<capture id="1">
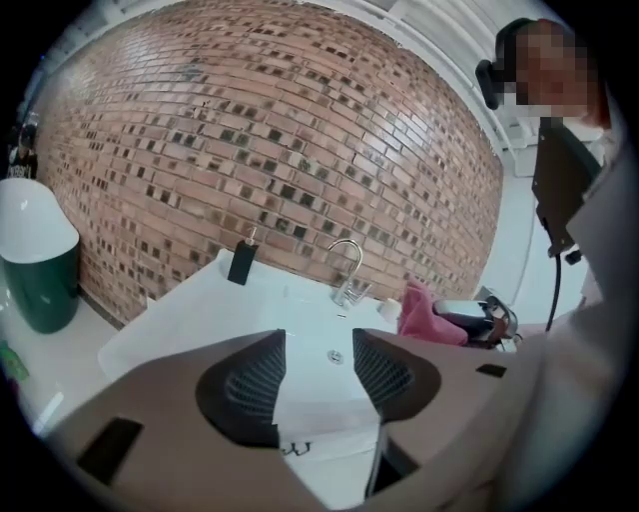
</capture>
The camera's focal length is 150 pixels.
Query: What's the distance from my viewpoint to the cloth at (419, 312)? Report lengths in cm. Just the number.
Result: 14.5
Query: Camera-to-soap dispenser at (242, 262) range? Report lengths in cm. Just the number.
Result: 44.4
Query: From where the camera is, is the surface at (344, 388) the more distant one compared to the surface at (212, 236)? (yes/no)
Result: no
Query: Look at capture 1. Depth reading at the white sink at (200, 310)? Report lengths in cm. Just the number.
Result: 27.3
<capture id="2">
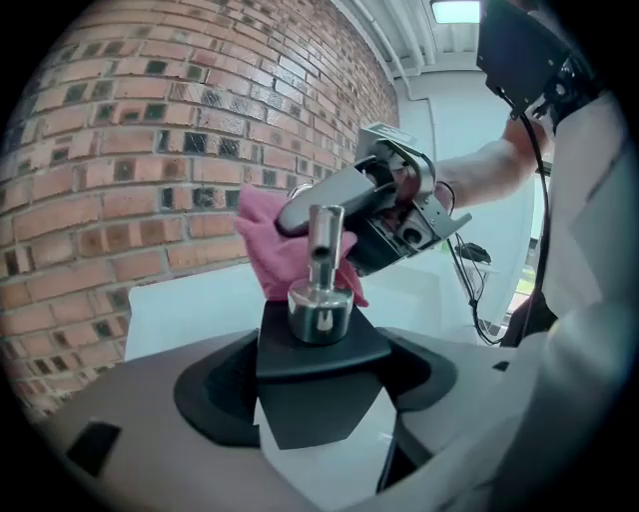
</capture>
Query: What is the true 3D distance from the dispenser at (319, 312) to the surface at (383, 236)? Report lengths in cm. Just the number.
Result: 10.7
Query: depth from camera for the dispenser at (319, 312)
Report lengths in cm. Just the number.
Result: 7.0
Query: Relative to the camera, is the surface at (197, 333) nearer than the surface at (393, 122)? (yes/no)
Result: yes
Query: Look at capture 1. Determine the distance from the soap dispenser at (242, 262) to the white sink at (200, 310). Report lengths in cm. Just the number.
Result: 19.9
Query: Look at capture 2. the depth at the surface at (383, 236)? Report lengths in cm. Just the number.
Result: 14.3
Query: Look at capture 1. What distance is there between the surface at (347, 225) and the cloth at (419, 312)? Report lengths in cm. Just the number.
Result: 51.3
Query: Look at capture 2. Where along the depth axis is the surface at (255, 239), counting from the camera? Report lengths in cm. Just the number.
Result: 10.3
